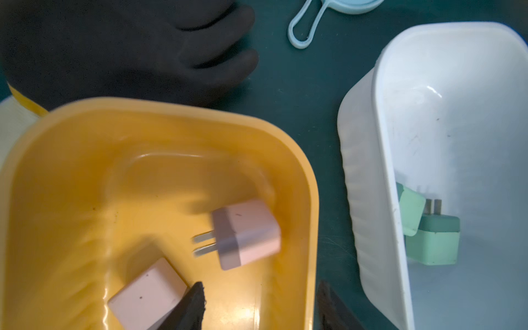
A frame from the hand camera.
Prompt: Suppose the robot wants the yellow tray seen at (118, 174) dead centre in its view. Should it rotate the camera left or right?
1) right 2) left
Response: 2

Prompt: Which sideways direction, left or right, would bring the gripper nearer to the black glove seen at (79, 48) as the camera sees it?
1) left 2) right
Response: 1

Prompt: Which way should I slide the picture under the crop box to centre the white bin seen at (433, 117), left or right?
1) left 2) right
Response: 1

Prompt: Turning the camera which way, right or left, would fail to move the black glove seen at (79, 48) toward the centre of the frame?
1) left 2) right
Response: 2

